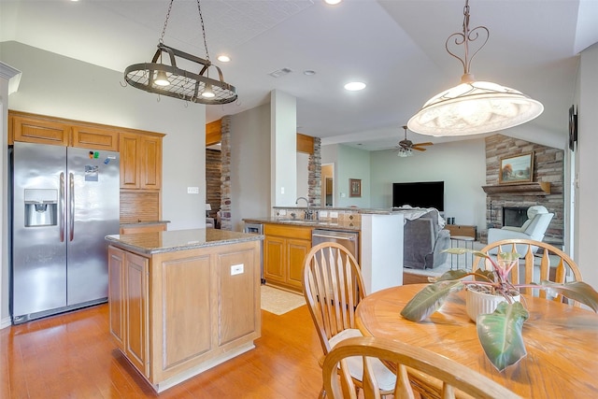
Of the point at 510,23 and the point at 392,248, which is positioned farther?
the point at 392,248

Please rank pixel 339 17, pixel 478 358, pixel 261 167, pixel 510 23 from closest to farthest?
pixel 478 358 → pixel 510 23 → pixel 339 17 → pixel 261 167

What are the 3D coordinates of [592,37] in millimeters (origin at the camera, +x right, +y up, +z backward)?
(2267, 1247, -2271)

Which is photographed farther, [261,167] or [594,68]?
[261,167]

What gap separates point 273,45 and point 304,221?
2.04 metres

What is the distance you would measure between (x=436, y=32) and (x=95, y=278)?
4.26m

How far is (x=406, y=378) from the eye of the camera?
1.87ft

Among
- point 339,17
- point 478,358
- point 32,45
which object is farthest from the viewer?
point 32,45

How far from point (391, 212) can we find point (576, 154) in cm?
176

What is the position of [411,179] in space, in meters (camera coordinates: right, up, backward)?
(3.64, 0.63, -9.51)

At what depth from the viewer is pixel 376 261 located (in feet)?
9.87

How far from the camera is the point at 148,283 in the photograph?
1790 mm

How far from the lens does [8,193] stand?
2.77 metres

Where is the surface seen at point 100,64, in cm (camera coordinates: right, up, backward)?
(-245, 166, -363)

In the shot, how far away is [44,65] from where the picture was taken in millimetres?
3273

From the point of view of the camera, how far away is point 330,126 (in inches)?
265

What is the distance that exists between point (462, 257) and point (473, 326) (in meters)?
5.11

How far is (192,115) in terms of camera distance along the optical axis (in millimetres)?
4617

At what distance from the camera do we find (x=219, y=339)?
2.10 metres

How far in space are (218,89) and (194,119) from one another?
2178 mm

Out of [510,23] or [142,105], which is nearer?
[510,23]

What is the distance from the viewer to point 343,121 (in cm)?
629

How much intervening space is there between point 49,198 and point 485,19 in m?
4.19
